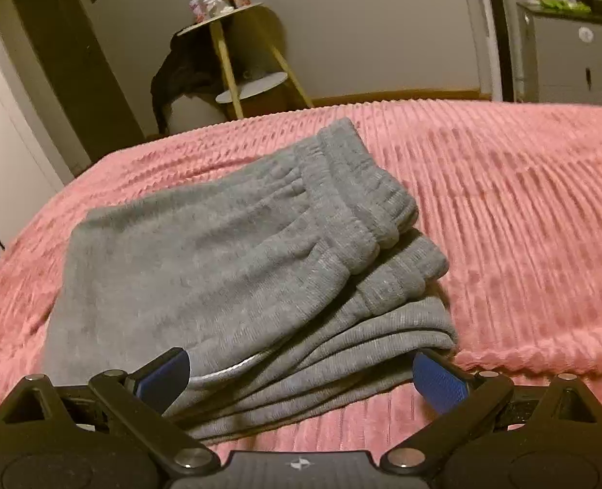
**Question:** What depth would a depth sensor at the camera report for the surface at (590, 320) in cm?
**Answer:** 17.4

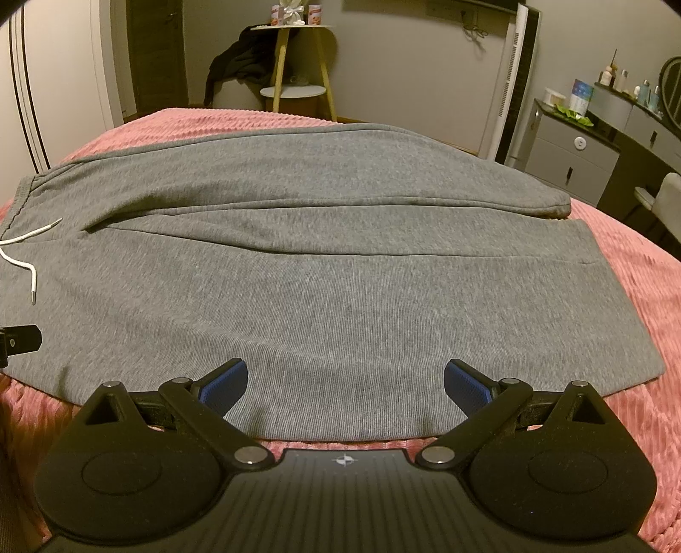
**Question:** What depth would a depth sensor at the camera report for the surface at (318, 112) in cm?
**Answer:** 187.6

